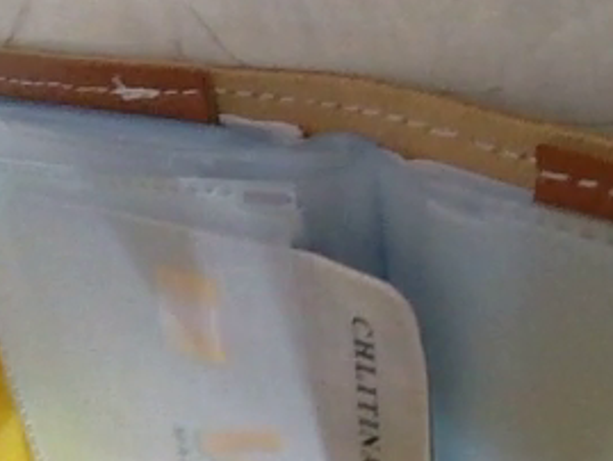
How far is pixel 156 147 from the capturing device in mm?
102

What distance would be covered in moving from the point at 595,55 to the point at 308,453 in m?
0.05

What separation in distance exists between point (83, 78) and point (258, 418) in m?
0.05

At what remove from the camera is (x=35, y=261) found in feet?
0.37

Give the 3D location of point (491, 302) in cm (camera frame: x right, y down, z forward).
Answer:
(1.7, 0.7, 8.4)

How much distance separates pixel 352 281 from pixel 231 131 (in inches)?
1.03

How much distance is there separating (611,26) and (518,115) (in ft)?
0.04

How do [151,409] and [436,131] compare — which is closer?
[436,131]

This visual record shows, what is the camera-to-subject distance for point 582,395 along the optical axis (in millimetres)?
82

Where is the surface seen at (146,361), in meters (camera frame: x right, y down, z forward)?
(-0.019, 0.016, 0.107)

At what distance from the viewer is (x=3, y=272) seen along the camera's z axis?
11.9 centimetres

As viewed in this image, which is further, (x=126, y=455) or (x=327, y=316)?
(x=126, y=455)

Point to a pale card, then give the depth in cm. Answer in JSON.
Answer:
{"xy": [377, 411], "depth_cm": 8.9}

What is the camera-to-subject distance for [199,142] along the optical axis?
9.9 cm

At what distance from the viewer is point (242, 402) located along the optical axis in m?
0.10

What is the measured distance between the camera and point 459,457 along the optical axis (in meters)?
0.09

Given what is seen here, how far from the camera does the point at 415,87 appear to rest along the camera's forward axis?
0.09 metres
